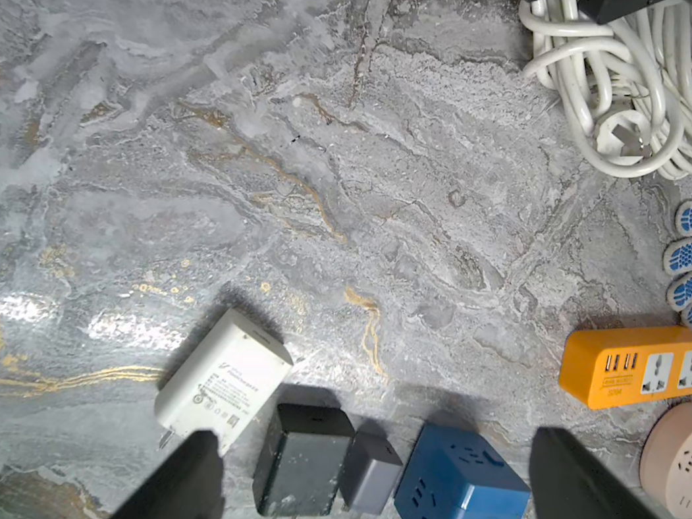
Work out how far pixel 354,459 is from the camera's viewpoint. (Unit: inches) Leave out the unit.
11.9
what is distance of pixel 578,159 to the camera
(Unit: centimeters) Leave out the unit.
32.2
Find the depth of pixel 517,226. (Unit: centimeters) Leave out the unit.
31.8
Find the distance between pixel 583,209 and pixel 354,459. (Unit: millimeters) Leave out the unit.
243
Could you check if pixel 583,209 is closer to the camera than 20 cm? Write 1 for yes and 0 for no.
0
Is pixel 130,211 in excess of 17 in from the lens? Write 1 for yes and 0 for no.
0
